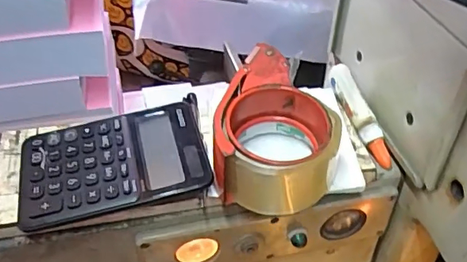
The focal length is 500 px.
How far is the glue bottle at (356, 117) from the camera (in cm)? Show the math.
Edges: (332, 65), (390, 168)
Real size ≈ 10.8 cm
Apparent size = √((390 - 332)² + (168 - 65)²) = 118 px
Depth = focal length · real size / apparent size = 500 · 10.8 / 118 = 45.8 cm
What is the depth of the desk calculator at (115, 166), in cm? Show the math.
Edges: (19, 187), (202, 140)
Real size ≈ 15.2 cm
Apparent size = √((202 - 19)² + (187 - 140)²) = 189 px
Depth = focal length · real size / apparent size = 500 · 15.2 / 189 = 40.2 cm
